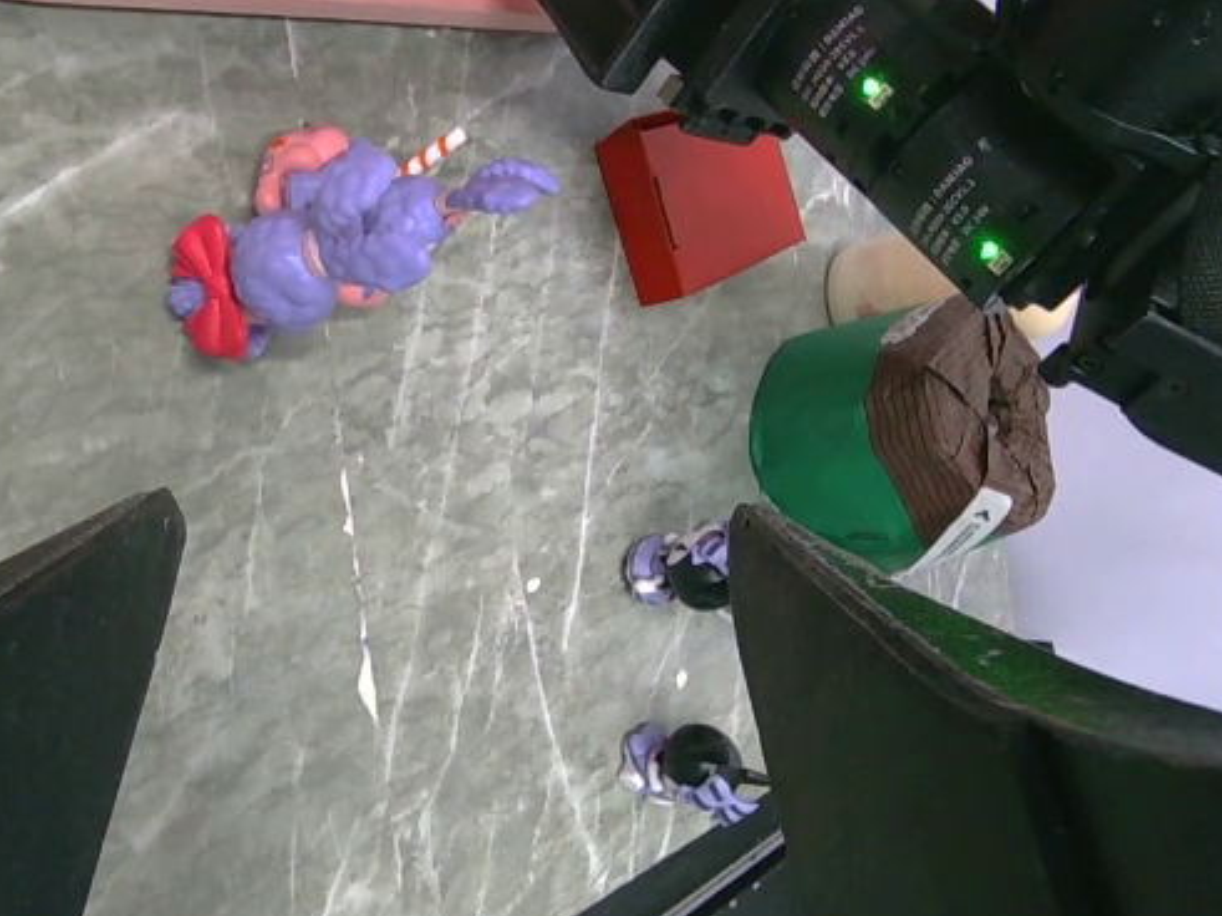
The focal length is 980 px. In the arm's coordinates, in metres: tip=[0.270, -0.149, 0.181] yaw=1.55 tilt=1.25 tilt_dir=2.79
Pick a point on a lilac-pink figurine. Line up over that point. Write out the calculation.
Lilac-pink figurine: at (344, 232)
Going straight down, the gripper lands at: (48, 564)
Offset right in the picture ≈ 0.043 m
Offset up in the picture ≈ 0.089 m
Picture right, in the arm's axes = (cos(yaw), sin(yaw)) = (cos(1.55), sin(1.55)) = (0.021, 1.000)
Picture up, in the arm's axes = (-sin(yaw), cos(yaw)) = (-1.000, 0.021)
Move = offset right × picture right + offset up × picture up = 0.043 × (0.021, 1.000) + 0.089 × (-1.000, 0.021) = (-0.088, 0.045) m
Goal = tip + move = (0.270, -0.149) + (-0.088, 0.045) = (0.182, -0.104) m
Length of the move = √((-0.088)² + 0.045²) = 0.099 m
Lined up already (within 0.02 m)? 0.099 ≥ 0.02, so no
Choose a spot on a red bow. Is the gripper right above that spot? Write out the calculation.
Red bow: at (222, 332)
Going straight down, the gripper lands at: (48, 564)
Offset right in the picture ≈ 0.036 m
Offset up in the picture ≈ 0.071 m
Picture right, in the arm's axes = (cos(yaw), sin(yaw)) = (cos(1.55), sin(1.55)) = (0.021, 1.000)
Picture up, in the arm's axes = (-sin(yaw), cos(yaw)) = (-1.000, 0.021)
Move = offset right × picture right + offset up × picture up = 0.036 × (0.021, 1.000) + 0.071 × (-1.000, 0.021) = (-0.070, 0.037) m
Goal = tip + move = (0.270, -0.149) + (-0.070, 0.037) = (0.200, -0.112) m
Length of the move = √((-0.070)² + 0.037²) = 0.079 m
Lined up (within 0.02 m)? 0.079 ≥ 0.02, so no
